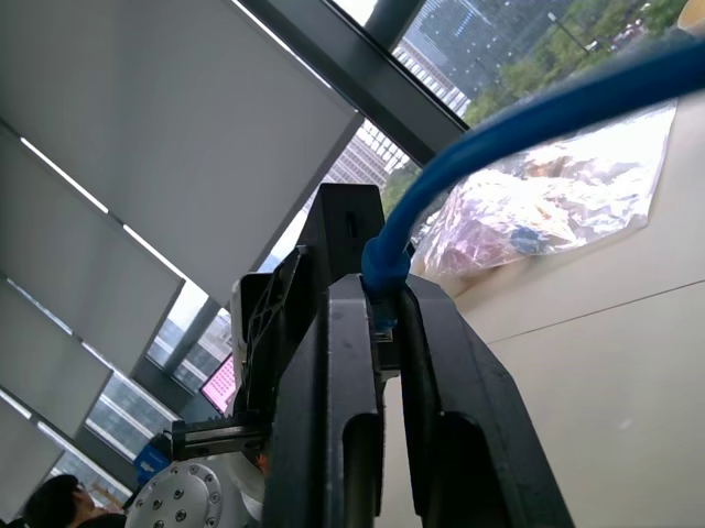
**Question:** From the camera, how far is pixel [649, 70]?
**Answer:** Roughly 4.7 cm.

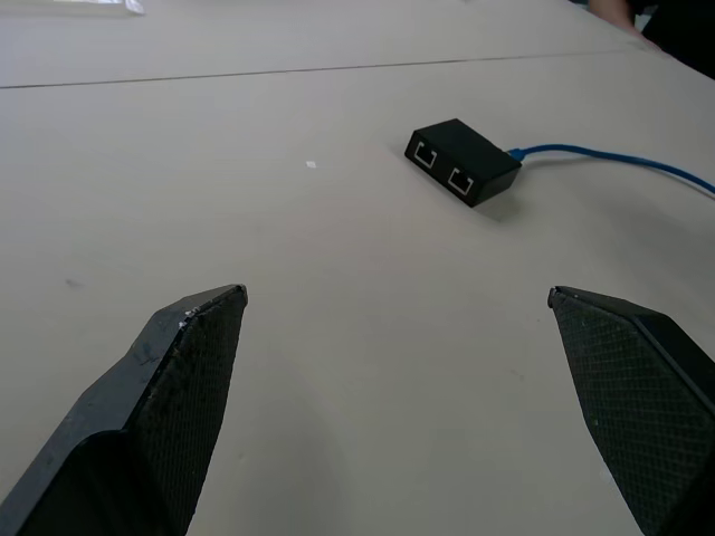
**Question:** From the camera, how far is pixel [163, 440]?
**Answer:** Roughly 6.2 cm.

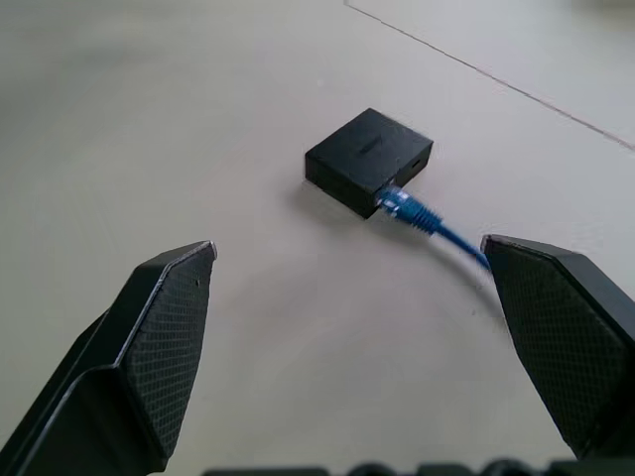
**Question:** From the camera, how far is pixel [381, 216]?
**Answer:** Roughly 20.8 cm.

